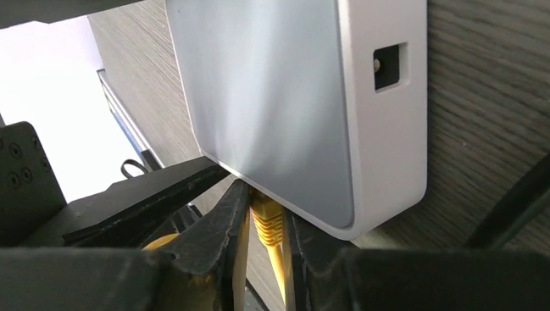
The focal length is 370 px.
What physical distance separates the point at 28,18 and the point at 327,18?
0.118 m

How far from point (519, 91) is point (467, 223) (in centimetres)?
3.6

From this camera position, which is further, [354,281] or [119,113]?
[119,113]

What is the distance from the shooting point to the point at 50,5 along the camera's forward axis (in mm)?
121

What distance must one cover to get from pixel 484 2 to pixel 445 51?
12mm

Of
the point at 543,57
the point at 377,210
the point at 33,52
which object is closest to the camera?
the point at 543,57

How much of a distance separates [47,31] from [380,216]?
0.574 m

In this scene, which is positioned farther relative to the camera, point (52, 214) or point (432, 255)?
point (52, 214)

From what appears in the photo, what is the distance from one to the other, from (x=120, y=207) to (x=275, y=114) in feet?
0.230

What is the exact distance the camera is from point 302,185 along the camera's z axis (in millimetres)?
97

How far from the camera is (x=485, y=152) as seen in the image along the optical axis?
78mm

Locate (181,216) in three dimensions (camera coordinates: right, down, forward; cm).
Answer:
(-9.6, 6.3, 37.9)

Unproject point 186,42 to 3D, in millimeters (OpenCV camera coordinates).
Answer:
(-33, -41, 133)

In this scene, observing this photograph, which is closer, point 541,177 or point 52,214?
point 541,177

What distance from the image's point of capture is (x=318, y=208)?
3.70 inches

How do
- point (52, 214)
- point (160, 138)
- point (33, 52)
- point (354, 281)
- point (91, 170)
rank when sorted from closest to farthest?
point (354, 281) < point (52, 214) < point (160, 138) < point (33, 52) < point (91, 170)

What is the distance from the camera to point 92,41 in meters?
0.550

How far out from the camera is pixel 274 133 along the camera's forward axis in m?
0.101

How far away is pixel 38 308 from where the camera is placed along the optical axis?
0.103 ft

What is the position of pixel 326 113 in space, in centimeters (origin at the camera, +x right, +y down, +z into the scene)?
(1.1, -0.9, 7.7)

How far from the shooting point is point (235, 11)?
3.77 inches

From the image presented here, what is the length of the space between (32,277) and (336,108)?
0.187ft

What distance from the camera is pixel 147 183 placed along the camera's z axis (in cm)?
14.7
